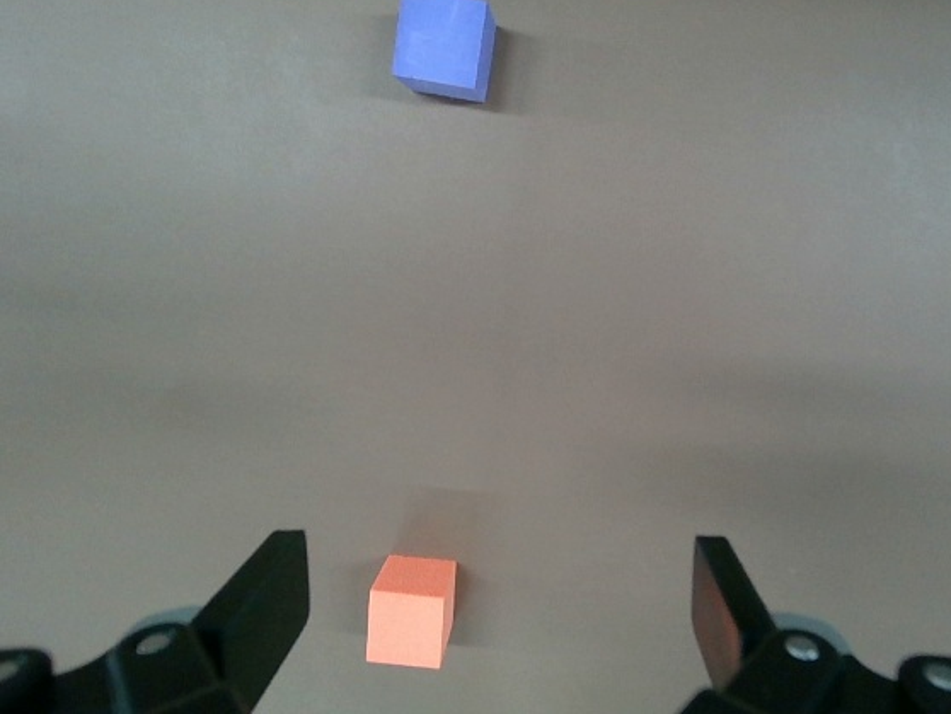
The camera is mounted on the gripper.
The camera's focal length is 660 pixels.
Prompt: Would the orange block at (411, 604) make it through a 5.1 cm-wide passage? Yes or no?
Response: no

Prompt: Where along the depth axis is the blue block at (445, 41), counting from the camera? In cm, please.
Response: Around 45.7 cm.

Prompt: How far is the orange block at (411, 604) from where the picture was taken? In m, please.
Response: That's 0.524 m.

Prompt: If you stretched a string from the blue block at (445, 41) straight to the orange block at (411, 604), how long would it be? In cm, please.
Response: approx 42.9 cm

